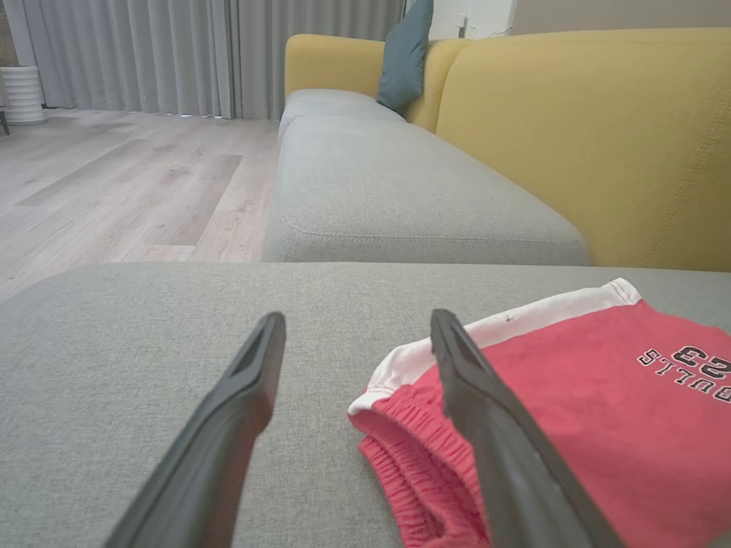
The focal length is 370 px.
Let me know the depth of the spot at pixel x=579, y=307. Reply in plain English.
The scene depth at the spot at pixel x=579, y=307 is 12.1 inches.
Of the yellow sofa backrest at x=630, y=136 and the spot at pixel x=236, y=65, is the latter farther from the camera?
yes
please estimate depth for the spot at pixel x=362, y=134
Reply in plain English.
The distance from the camera to the spot at pixel x=362, y=134 comes out to 43.2 inches.
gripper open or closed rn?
Open
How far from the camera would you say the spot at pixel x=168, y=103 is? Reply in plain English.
From the lens, the spot at pixel x=168, y=103 is about 127.3 inches away.
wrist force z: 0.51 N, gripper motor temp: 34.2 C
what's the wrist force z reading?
0.51 N
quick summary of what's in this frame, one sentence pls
Two gripper fingers over a grey upholstered surface with a red and white garment on it, and a grey and yellow sofa, wood-look floor and grey curtains behind.
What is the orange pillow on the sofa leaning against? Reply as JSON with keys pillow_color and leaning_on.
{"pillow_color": "teal, not orange", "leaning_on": "yellow sofa backrest"}
